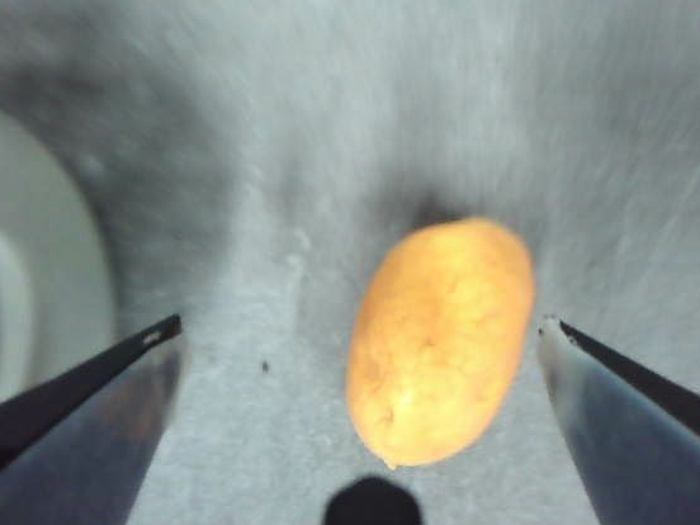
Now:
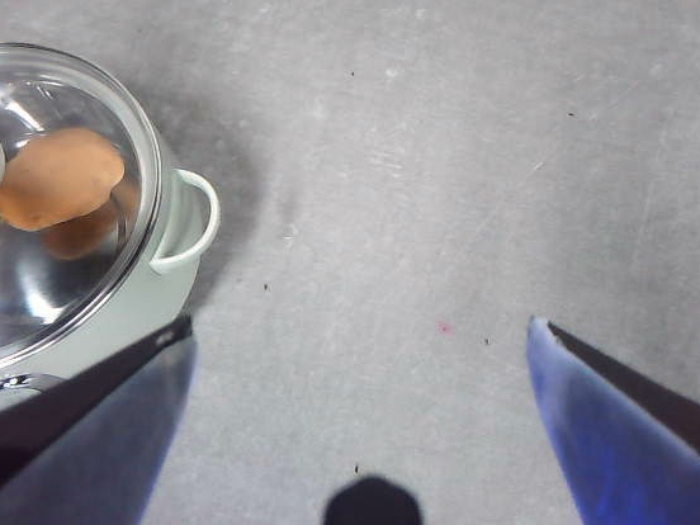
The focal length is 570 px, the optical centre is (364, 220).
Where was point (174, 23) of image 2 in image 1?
out of view
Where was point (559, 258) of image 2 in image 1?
out of view
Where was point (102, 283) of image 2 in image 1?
out of view
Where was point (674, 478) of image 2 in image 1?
on the gripper
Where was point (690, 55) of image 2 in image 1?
out of view
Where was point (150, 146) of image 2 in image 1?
out of view
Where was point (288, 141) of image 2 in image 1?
[271, 55]
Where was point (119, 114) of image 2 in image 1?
out of view
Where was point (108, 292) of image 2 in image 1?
out of view
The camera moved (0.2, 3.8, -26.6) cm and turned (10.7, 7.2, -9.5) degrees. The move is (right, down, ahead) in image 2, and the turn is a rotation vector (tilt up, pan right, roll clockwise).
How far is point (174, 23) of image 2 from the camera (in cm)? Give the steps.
In image 1: out of view, so can't triangulate
Depth ~ 58.7 cm
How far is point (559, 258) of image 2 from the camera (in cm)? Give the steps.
In image 1: out of view, so can't triangulate
Depth ~ 51.3 cm
